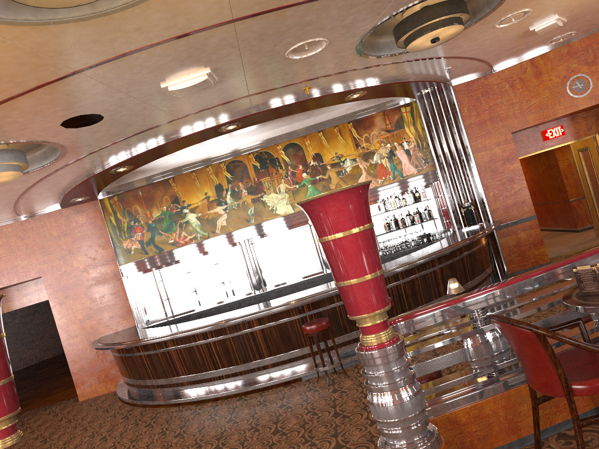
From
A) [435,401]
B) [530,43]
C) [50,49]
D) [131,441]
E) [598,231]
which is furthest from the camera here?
[598,231]

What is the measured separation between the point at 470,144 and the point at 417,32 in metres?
4.35

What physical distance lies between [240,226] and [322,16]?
576 cm

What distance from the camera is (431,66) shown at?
24.7ft

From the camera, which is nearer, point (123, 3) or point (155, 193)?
point (123, 3)

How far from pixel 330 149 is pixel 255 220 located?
1923mm

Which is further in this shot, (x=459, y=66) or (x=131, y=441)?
(x=459, y=66)

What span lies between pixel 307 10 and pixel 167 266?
270 inches

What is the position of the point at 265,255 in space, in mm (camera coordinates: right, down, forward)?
(-648, 464, 9991)

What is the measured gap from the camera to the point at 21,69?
3.79 metres

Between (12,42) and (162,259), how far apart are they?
675 cm

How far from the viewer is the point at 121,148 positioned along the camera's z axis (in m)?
6.90

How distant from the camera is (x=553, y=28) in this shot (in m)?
7.16

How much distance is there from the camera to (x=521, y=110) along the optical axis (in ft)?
29.9

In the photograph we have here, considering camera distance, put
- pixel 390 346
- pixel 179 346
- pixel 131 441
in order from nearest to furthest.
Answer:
pixel 390 346
pixel 131 441
pixel 179 346

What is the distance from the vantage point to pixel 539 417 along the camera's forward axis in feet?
8.94

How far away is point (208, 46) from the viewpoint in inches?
173

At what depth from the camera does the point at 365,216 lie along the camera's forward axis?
2.44m

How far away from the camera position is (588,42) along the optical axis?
8471mm

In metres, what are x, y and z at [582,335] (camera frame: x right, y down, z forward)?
(1.55, 0.57, 2.85)

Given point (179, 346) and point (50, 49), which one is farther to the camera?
point (179, 346)

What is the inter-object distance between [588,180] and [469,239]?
14.2 ft

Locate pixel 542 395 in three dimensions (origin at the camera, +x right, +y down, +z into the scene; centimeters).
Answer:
(135, 91, 288)
